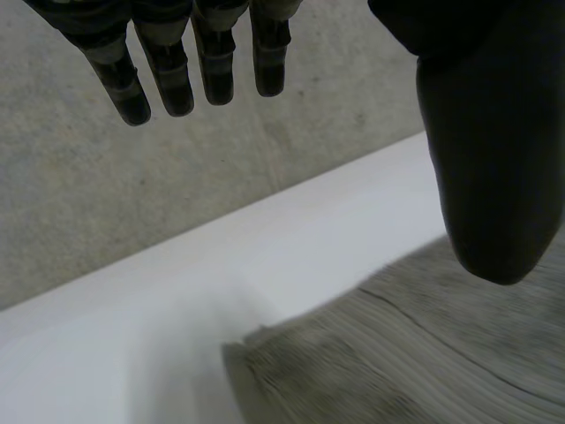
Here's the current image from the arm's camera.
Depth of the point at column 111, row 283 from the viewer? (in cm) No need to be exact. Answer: approximately 43cm
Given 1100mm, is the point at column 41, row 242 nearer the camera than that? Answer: yes
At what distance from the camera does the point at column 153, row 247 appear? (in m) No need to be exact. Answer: approximately 0.53m
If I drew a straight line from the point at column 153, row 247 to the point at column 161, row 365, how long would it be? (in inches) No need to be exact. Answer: approximately 13in
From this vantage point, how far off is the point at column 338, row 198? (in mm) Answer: approximately 500mm
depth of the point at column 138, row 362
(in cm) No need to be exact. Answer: approximately 25cm
